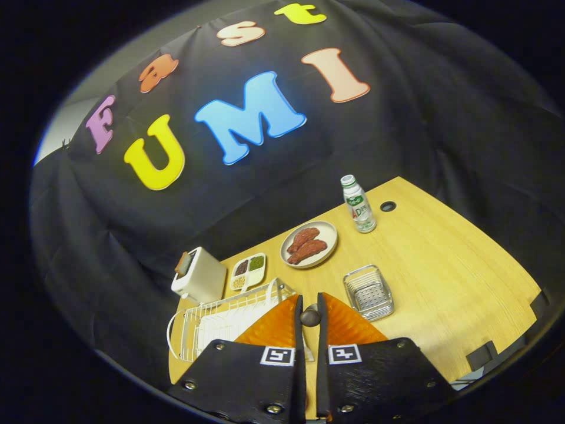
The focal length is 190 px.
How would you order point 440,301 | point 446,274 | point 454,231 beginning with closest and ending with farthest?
point 440,301 < point 446,274 < point 454,231

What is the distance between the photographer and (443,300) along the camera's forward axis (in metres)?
0.226

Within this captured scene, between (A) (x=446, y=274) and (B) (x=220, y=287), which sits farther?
(B) (x=220, y=287)

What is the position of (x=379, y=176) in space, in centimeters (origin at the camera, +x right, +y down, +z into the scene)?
(40.3, -17.6, 73.0)

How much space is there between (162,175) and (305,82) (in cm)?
71.8

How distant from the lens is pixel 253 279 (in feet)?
1.974

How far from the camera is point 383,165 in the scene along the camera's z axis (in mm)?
704

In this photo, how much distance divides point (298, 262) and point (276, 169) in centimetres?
40.2

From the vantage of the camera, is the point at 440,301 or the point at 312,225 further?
the point at 312,225

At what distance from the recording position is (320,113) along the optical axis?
0.618 m

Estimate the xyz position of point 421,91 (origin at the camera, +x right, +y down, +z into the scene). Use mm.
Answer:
(509, -564, 457)

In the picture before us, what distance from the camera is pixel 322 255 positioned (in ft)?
1.786

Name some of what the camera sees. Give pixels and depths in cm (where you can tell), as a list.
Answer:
- metal wire basket (368, 292)
- white toaster (199, 276): 59.3 cm
- white wire dish rack (224, 320)
- wooden table (448, 277): 25.7 cm
- green label (355, 200): 46.9 cm

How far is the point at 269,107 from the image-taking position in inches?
24.00

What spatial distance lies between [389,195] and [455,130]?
0.436m

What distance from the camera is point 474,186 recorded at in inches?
18.95

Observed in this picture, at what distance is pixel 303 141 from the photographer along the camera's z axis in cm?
67.4

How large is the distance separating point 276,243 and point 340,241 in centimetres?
29.0
